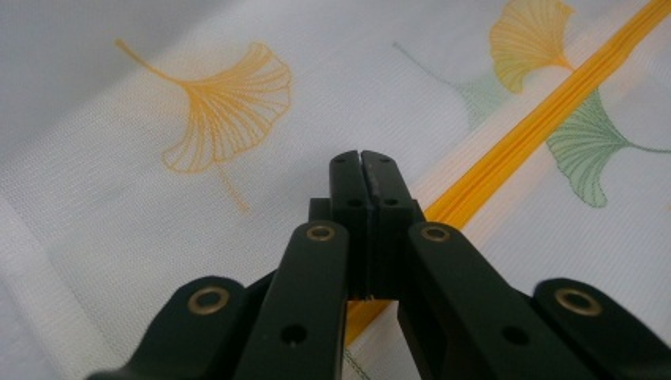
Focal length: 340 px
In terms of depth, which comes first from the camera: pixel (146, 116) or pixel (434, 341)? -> Pixel (434, 341).
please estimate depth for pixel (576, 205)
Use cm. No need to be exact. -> 13 centimetres.
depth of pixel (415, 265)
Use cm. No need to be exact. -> 7 centimetres.
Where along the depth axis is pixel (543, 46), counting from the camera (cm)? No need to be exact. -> 14 centimetres.
